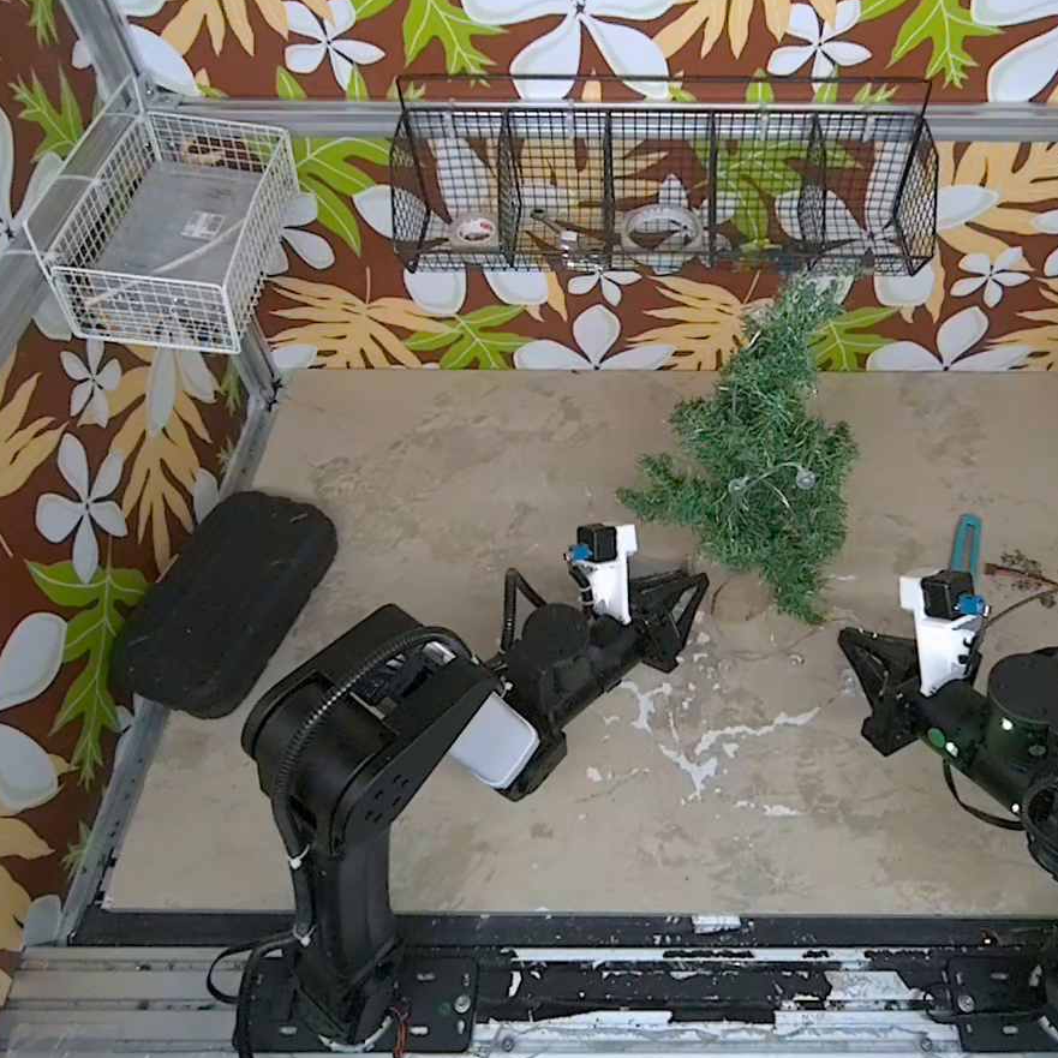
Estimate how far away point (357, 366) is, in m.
1.262
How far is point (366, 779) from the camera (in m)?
0.486
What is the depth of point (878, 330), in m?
1.205
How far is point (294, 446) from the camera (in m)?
1.171
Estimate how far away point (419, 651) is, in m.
0.587
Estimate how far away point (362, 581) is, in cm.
103.6
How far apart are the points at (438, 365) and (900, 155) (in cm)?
67.6
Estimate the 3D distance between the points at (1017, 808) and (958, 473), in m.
0.586
